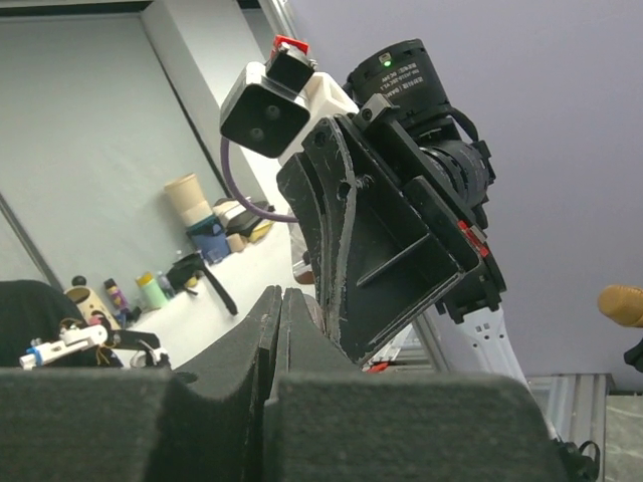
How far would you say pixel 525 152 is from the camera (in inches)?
28.31

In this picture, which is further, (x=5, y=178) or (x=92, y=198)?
(x=92, y=198)

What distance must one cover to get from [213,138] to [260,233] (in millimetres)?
842

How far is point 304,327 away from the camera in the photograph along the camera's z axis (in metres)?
0.102

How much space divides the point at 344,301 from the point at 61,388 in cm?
14.1

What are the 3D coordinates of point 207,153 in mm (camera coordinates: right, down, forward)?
(-898, -690, 3376)

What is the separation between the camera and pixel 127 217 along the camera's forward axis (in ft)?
9.028

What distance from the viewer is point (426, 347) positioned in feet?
3.157

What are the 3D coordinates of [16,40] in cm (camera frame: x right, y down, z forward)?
(-180.2, -118.4, 245.9)

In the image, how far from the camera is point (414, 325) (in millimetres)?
953

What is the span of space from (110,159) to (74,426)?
3.086 m

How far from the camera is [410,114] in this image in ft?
0.926

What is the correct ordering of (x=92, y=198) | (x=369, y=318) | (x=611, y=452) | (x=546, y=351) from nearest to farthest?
(x=369, y=318)
(x=611, y=452)
(x=546, y=351)
(x=92, y=198)

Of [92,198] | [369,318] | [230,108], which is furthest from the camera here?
[92,198]

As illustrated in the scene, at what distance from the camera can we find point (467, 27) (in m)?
0.682

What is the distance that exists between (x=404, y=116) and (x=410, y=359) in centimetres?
97.4

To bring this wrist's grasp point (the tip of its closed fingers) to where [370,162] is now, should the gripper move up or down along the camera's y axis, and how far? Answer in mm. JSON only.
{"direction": "up", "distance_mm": 55}

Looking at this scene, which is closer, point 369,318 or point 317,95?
point 369,318

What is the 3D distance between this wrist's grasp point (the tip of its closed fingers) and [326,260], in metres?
0.046

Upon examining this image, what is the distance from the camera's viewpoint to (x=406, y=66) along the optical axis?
280 millimetres

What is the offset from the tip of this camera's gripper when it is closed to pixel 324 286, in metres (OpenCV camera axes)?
(0.014, 0.001, 0.034)

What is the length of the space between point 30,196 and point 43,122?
474 millimetres

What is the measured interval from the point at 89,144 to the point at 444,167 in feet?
9.574

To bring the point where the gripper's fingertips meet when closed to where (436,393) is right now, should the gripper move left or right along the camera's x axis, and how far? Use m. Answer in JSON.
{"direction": "right", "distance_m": 0.021}

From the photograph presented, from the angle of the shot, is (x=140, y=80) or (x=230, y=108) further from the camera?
(x=140, y=80)

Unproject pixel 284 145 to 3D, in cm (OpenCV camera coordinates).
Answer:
(-2.2, -5.6, 25.5)

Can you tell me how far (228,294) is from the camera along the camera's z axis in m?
2.838
